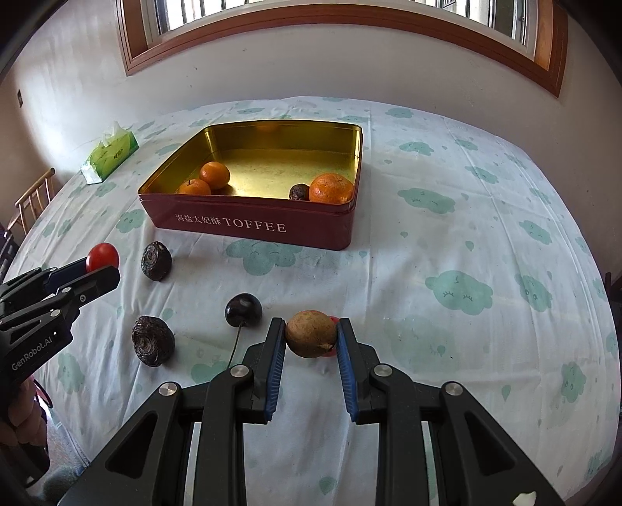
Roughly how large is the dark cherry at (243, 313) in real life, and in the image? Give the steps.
Actual size ~ 2.5 cm
Opposite edges: (234, 296), (251, 327)
Apparent size = sqrt((251 - 234)**2 + (327 - 296)**2) = 35 px
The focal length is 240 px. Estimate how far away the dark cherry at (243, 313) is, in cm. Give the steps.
Depth = focal length * actual size / apparent size = 240 * 2.5 / 35 = 17.1 cm
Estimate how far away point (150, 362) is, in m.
0.140
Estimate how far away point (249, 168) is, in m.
0.302
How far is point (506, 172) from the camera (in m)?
0.312
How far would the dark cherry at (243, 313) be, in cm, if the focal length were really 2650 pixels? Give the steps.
Depth = focal length * actual size / apparent size = 2650 * 2.5 / 35 = 189.3 cm
